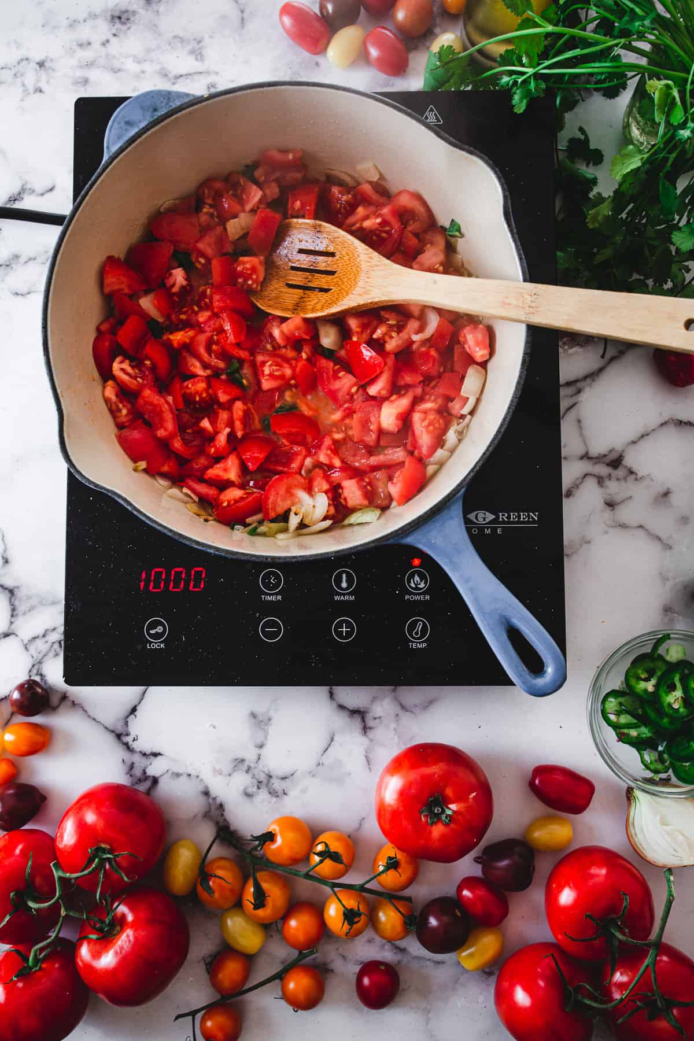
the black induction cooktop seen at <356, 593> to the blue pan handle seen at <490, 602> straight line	8 cm
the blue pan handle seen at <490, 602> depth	60 cm
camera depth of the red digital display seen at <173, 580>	63 cm
